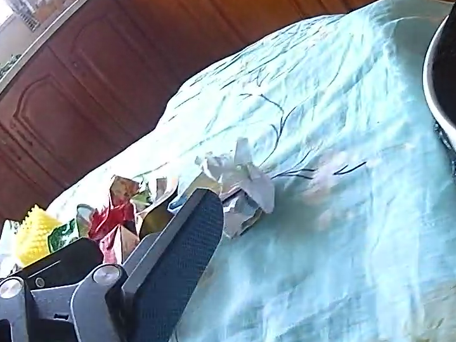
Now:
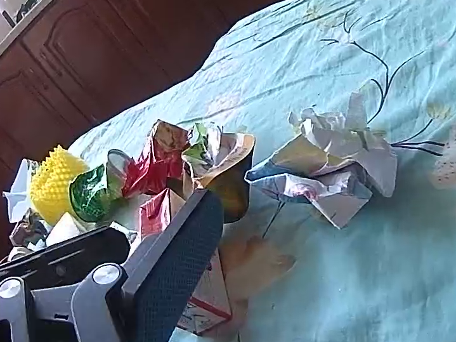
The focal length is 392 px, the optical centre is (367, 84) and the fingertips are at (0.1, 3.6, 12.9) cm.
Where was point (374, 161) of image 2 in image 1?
[255, 187]
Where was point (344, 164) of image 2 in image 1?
[233, 191]
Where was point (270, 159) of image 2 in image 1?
[183, 193]
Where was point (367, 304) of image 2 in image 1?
[255, 294]
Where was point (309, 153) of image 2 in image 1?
[209, 185]
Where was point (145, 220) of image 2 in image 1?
[103, 251]
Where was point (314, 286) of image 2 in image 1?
[223, 286]
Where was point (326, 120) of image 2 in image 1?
[220, 159]
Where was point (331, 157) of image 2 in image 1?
[224, 186]
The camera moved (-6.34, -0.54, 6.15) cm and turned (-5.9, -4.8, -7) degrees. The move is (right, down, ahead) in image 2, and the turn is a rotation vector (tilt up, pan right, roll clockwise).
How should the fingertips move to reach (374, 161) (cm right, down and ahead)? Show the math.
Same point in image 1: (255, 187)
Lens distortion: too large to triangulate
Depth ≈ 19.5 cm
Right of the camera = (x − centre x) × depth ÷ focal length = (374 − 367) × 19.5 ÷ 392 = 0.3 cm
Down from the camera = (y − centre y) × depth ÷ focal length = (161 − 84) × 19.5 ÷ 392 = 3.8 cm
Offset = (right, down, depth) − fingertips = (0.3, 3.8, 19.5) − (0.1, 3.6, 12.9) = (0.2, 0.2, 6.6) cm
Is that point where the fingertips would close? no
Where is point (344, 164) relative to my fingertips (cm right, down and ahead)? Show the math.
Same point in image 1: (233, 191)
Lens distortion: too large to triangulate
Depth ≈ 19.5 cm
Right of the camera = (x − centre x) × depth ÷ focal length = (344 − 367) × 19.5 ÷ 392 = -1.1 cm
Down from the camera = (y − centre y) × depth ÷ focal length = (164 − 84) × 19.5 ÷ 392 = 4.0 cm
Offset = (right, down, depth) − fingertips = (-1.1, 4.0, 19.5) − (0.1, 3.6, 12.9) = (-1.2, 0.4, 6.6) cm
Is that point where the fingertips would close? no
